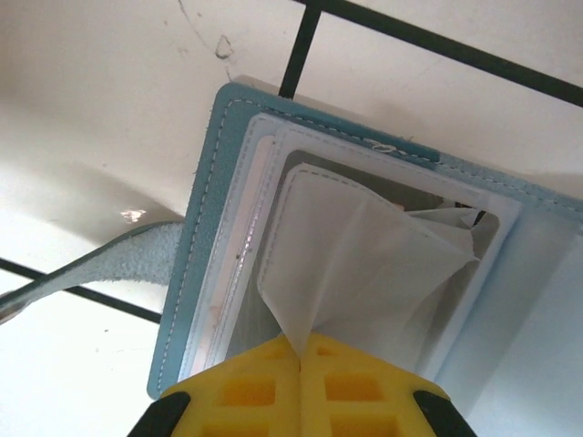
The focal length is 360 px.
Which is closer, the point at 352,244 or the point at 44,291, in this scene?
the point at 352,244

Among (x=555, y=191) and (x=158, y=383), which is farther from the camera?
(x=158, y=383)

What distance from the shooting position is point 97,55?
9.2 centimetres

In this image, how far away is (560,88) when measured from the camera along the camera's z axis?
0.282 ft

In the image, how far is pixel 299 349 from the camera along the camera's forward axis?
0.264ft

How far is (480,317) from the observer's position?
0.100m

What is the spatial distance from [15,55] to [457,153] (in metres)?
0.118

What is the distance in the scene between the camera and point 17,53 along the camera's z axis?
0.308ft

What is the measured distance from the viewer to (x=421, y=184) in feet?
0.292

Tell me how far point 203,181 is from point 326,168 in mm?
33

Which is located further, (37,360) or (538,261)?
(37,360)

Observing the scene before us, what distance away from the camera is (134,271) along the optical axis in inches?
4.34

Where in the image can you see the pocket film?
(355, 256)

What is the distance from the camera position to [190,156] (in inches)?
3.87

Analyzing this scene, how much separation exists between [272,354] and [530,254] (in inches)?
2.82

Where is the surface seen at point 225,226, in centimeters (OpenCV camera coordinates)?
(-1.8, 0.1, 9.8)

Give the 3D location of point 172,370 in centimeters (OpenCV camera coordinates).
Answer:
(-3.8, 4.8, 11.6)

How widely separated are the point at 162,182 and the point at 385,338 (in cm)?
7.6
